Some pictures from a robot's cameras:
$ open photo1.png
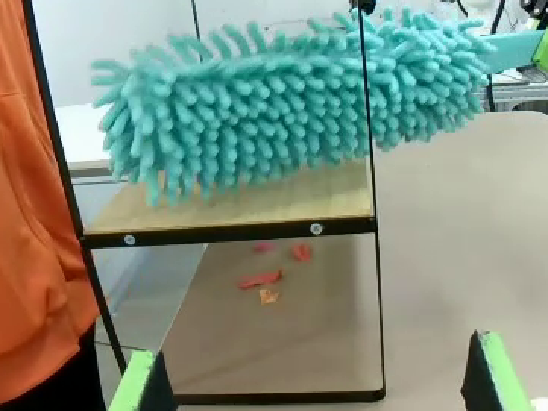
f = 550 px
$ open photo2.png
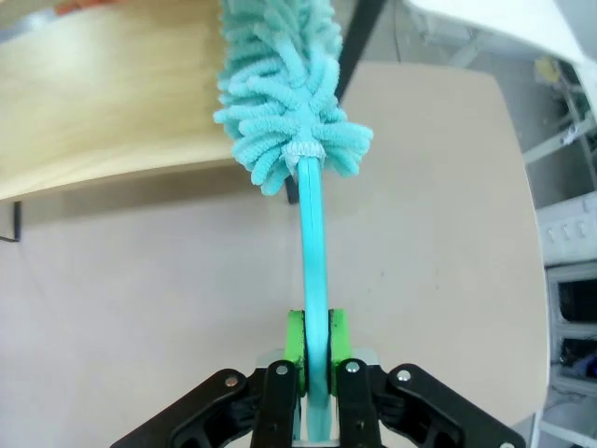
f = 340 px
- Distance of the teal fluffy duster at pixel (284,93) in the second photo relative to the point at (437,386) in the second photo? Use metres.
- 0.120 meters
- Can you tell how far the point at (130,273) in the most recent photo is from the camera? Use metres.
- 0.373 meters
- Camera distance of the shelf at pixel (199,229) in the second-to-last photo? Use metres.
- 0.357 meters
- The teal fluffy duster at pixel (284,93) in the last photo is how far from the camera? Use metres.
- 0.127 meters
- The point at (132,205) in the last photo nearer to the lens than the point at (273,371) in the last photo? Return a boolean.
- false
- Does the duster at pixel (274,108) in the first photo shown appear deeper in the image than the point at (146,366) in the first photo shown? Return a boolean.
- true
